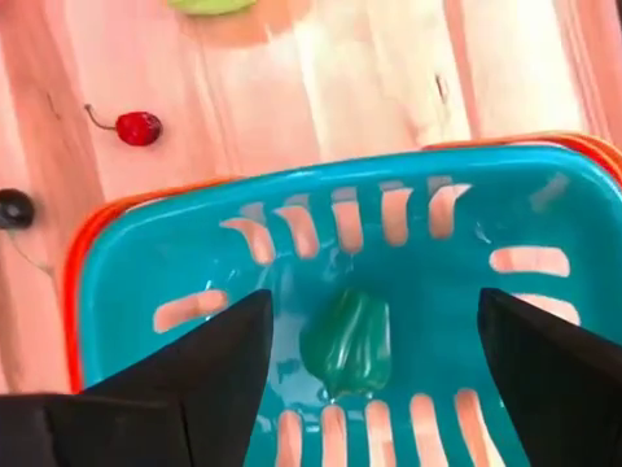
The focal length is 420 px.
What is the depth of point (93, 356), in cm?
16.3
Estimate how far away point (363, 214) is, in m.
0.23
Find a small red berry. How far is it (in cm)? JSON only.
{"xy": [139, 127], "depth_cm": 23.8}
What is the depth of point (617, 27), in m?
0.24
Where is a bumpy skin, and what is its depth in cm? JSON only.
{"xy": [346, 337], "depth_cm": 23.4}
